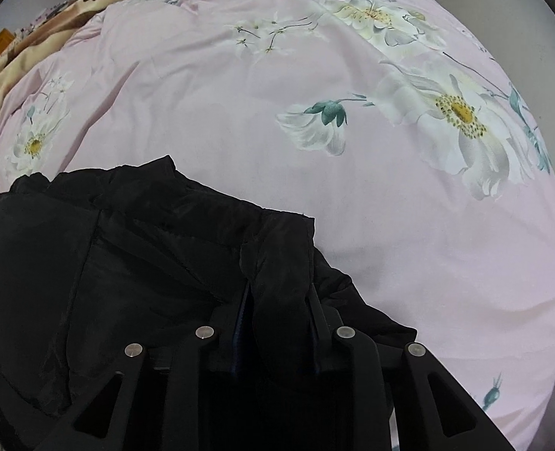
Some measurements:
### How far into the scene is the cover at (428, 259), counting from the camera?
Around 13.7 centimeters.

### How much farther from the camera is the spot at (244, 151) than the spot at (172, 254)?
Around 3.2 centimeters.

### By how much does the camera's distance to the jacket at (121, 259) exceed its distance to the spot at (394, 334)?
Around 4.5 centimeters.

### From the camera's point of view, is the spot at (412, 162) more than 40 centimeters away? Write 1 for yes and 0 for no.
0

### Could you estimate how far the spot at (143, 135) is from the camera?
Around 19.6 centimeters.

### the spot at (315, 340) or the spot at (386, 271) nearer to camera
The spot at (315, 340).

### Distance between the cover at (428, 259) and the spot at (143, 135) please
Around 27.1 centimeters.

